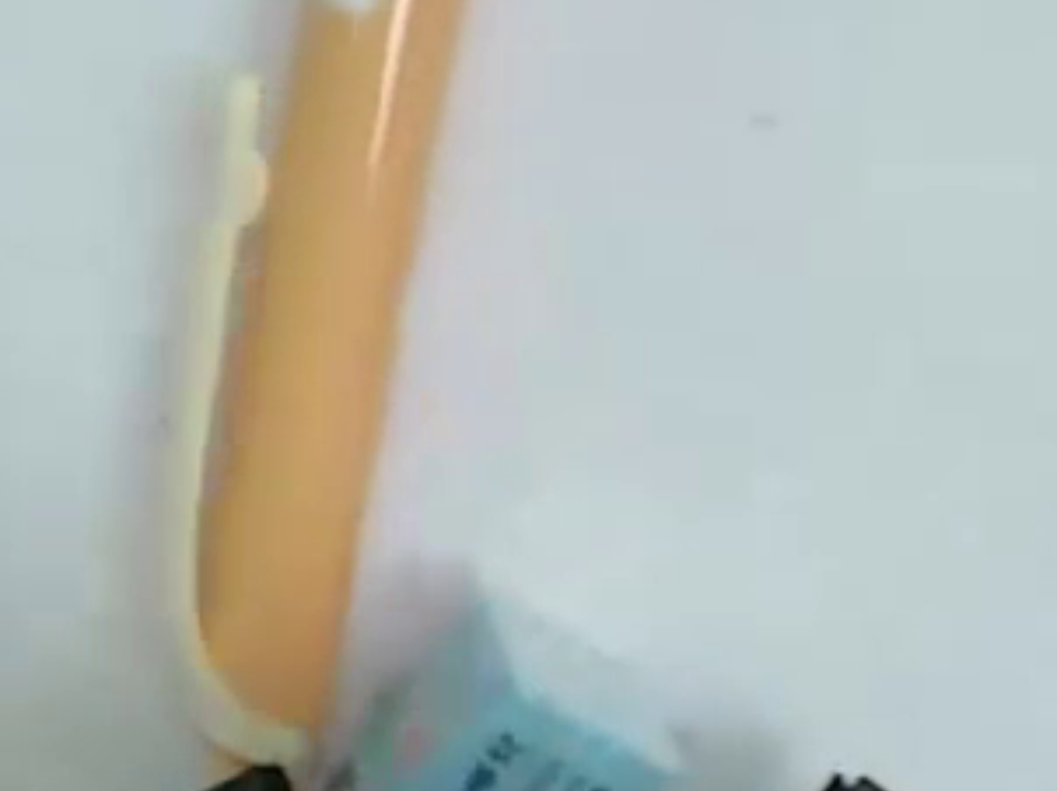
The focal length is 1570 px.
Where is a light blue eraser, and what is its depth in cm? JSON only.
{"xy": [498, 771], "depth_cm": 12.6}
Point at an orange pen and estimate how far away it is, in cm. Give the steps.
Position in the image: (288, 400)
Endpoints: (212, 236), (408, 273)
Span in pixels = sqrt((408 - 212)^2 + (273 - 236)^2) = 199 px
Physical span ≈ 1.7 cm
Distance from the camera = focal length * physical span / span in pixels = 1570 * 1.7 / 199 = 13.4 cm
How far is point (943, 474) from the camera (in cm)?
13.9
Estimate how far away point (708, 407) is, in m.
0.14
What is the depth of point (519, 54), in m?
0.13
